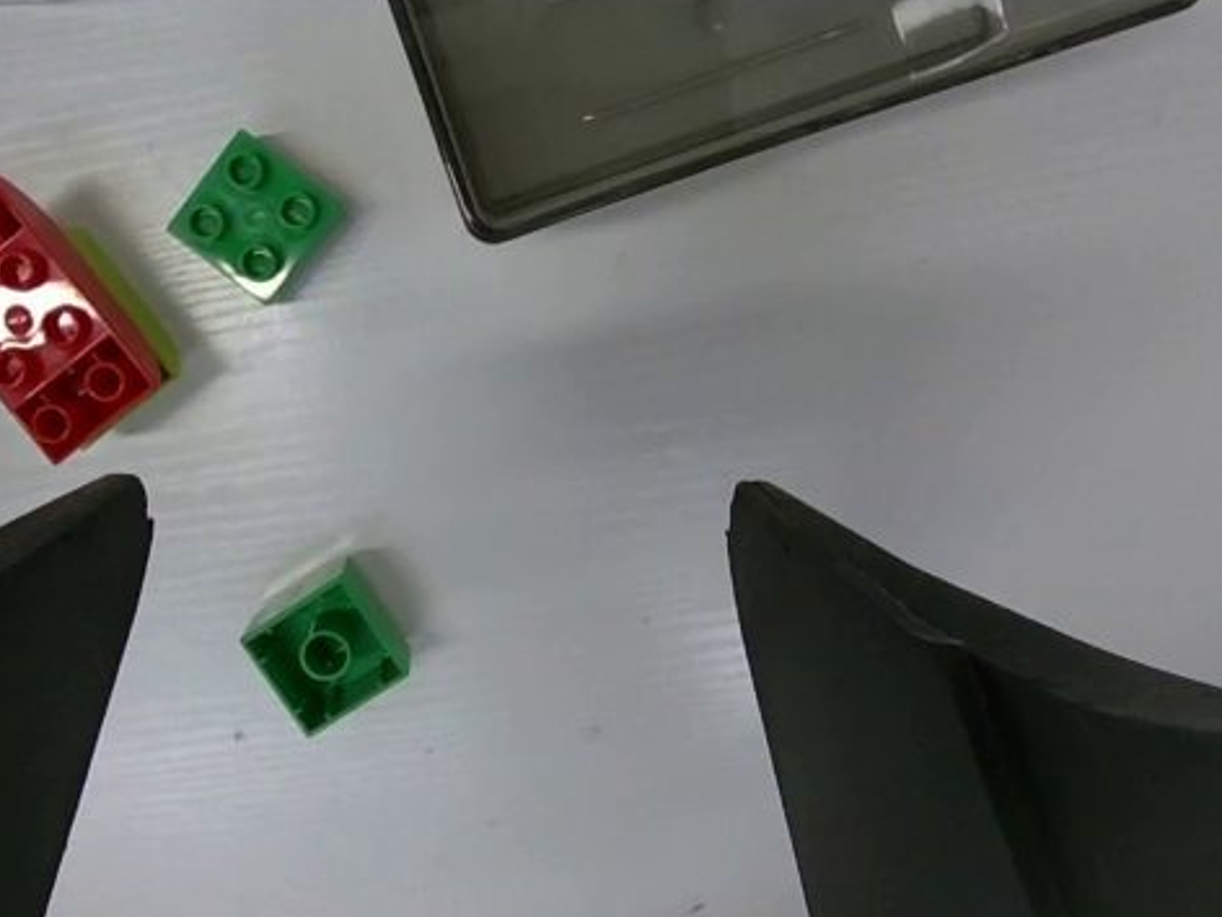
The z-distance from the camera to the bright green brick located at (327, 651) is 27 centimetres.
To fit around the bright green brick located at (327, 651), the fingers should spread 3 centimetres.
